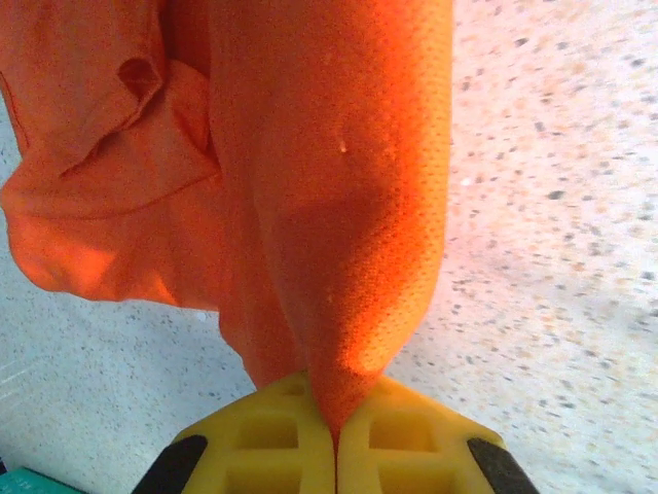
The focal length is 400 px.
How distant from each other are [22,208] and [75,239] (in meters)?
0.040

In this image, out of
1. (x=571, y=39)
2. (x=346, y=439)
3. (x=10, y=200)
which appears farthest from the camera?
(x=10, y=200)

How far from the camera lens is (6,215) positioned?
0.271m

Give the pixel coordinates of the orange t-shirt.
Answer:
[339,206]

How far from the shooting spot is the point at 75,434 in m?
0.400

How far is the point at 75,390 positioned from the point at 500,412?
0.372 meters

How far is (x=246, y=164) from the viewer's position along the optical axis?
18.0 cm

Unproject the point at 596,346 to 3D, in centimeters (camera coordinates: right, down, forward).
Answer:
(11.8, 4.4, 17.4)

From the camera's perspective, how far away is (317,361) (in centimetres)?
8.0

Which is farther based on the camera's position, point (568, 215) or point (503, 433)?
point (503, 433)

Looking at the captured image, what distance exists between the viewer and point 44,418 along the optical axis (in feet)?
1.372

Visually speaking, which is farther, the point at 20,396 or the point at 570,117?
the point at 20,396

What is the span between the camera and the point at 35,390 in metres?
0.409

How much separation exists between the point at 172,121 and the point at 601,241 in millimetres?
209

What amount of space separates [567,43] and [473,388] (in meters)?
0.160

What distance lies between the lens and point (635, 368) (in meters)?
0.170

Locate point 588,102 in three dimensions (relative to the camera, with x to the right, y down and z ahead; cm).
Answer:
(9.9, -5.5, 15.1)

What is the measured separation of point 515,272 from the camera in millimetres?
179
